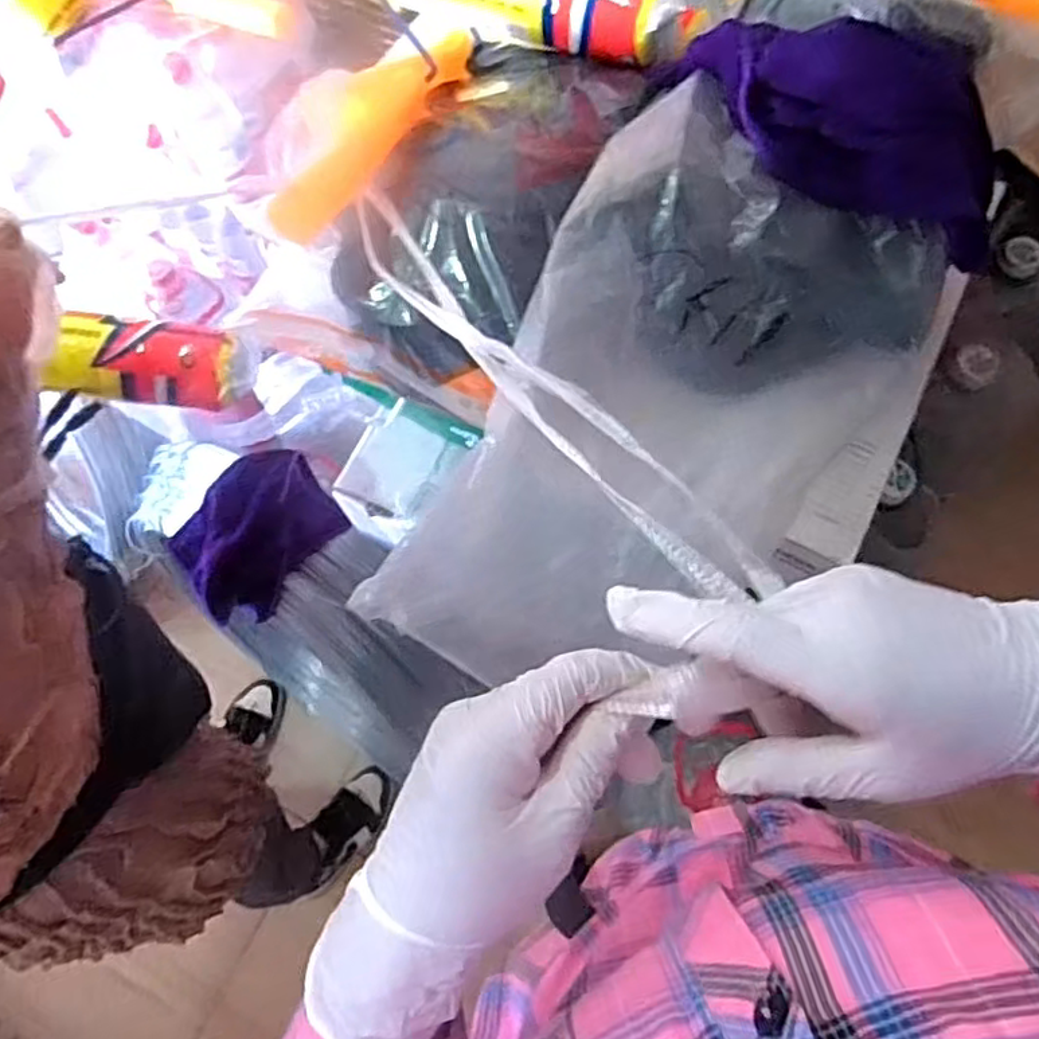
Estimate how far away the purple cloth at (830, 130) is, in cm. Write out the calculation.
Endpoints: (662, 79), (989, 230)
Physical span ≈ 23.1 cm
Span in pixels = sqrt((989 - 662)^2 + (230 - 79)^2) = 360 px
Focal length ≈ 810 px
Depth = focal length * physical span / span in pixels = 810 * 23.1 / 360 = 52.0 cm
